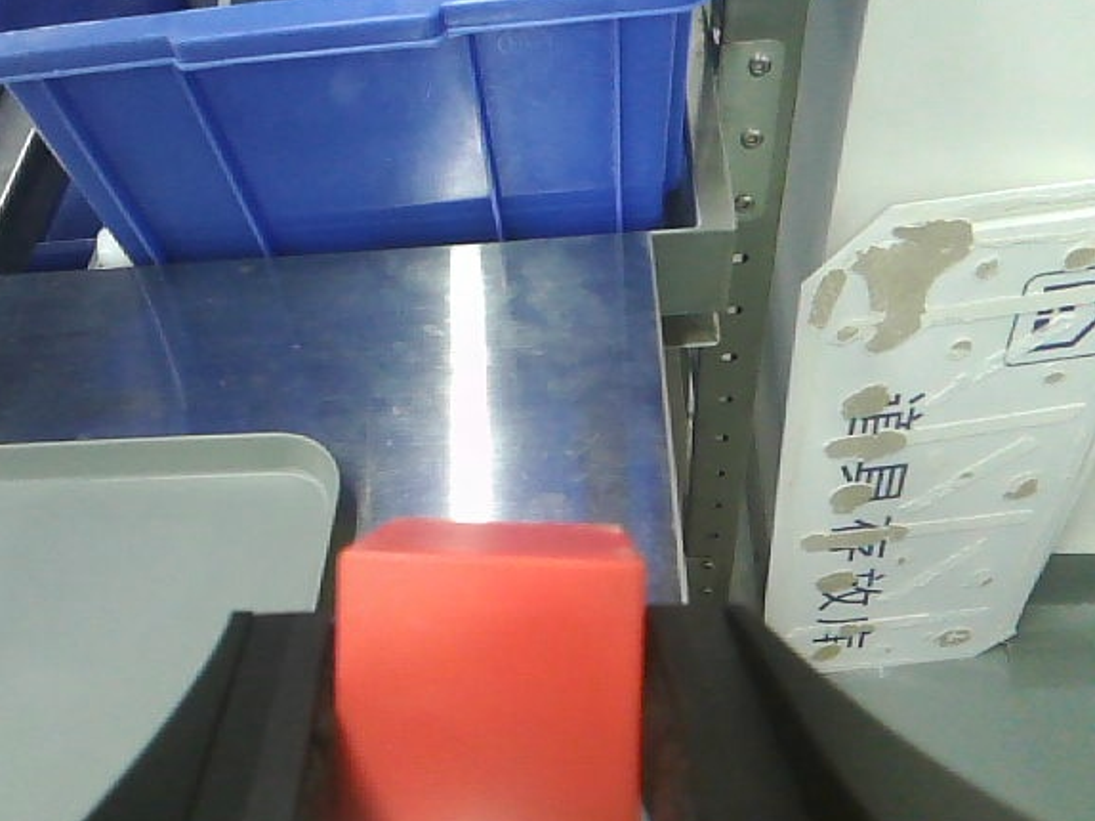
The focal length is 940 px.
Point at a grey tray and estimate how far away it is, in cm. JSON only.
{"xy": [60, 587], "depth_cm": 39.2}
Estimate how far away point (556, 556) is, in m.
0.100
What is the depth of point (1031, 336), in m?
0.810
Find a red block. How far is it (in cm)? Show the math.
Location: (489, 640)
Endpoints: (337, 690), (640, 696)
Apparent size = sqrt((640 - 337)**2 + (696 - 690)**2) = 303 px
Physical size ~ 3.3 cm
Distance from the camera = focal length * physical size / apparent size = 940 * 3.3 / 303 = 10.2 cm
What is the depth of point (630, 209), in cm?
50.8
